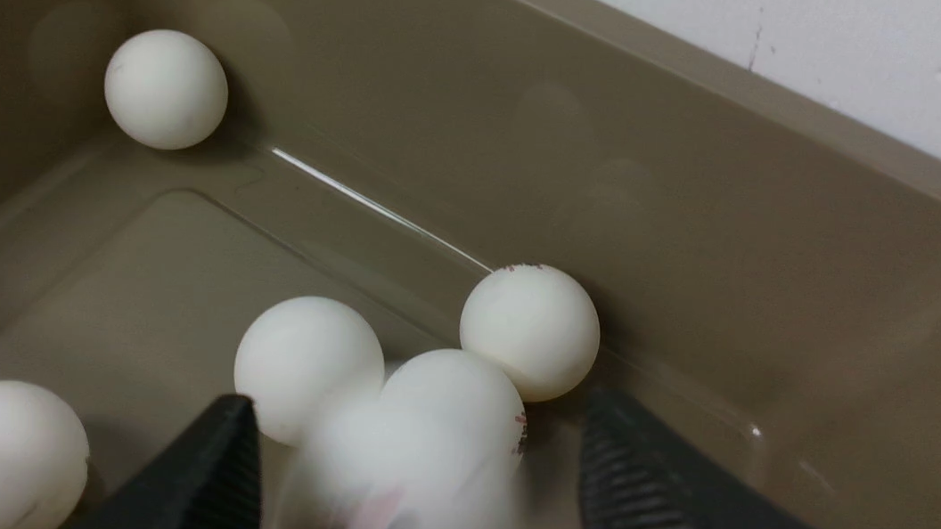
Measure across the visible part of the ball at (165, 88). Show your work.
True size ≈ 4.0 cm
Opposite edges: (146, 32), (185, 147)
Size in pixels = √((185 - 146)² + (147 - 32)²) = 121 px
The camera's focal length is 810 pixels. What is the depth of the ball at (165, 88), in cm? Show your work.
Distance = focal length · true size / size in pixels = 810 · 4.0 / 121 = 26.8 cm
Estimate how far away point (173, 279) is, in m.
0.266
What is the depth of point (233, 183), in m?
0.296
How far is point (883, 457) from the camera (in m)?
0.198
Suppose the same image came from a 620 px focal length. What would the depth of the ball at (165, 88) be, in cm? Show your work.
Distance = focal length · true size / size in pixels = 620 · 4.0 / 121 = 20.5 cm
